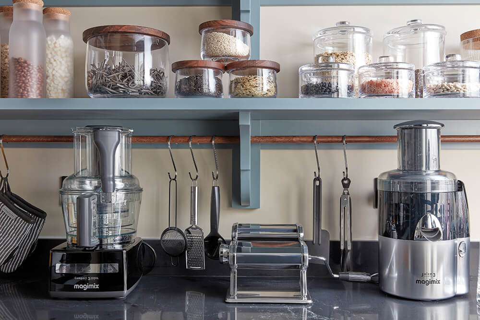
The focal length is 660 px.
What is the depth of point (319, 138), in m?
1.685
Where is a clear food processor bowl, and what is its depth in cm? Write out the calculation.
Position in the image: (90, 182)
Edges: (94, 126), (109, 243)
Size in pixels = sqrt((109 - 94)^2 + (243 - 126)^2) = 118 px
True size: about 28.2 cm
Distance = focal length * true size / size in pixels = 660 * 28.2 / 118 = 157.7 cm
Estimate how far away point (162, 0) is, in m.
1.757
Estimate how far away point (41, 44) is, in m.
1.555
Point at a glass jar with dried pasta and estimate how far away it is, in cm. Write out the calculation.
Position in the image: (126, 61)
Edges: (86, 57), (169, 66)
Size in pixels = sqrt((169 - 86)^2 + (66 - 57)^2) = 83 px
True size: about 19.3 cm
Distance = focal length * true size / size in pixels = 660 * 19.3 / 83 = 153.5 cm
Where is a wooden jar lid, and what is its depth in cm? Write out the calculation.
Position in the image: (124, 30)
Edges: (84, 31), (169, 36)
Size in pixels = sqrt((169 - 84)^2 + (36 - 31)^2) = 85 px
True size: about 19.5 cm
Distance = focal length * true size / size in pixels = 660 * 19.5 / 85 = 151.4 cm
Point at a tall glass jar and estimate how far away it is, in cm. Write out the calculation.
Position in the image: (58, 53)
Edges: (55, 8), (61, 97)
Size in pixels = sqrt((61 - 55)^2 + (97 - 8)^2) = 89 px
True size: about 21.5 cm
Distance = focal length * true size / size in pixels = 660 * 21.5 / 89 = 159.4 cm
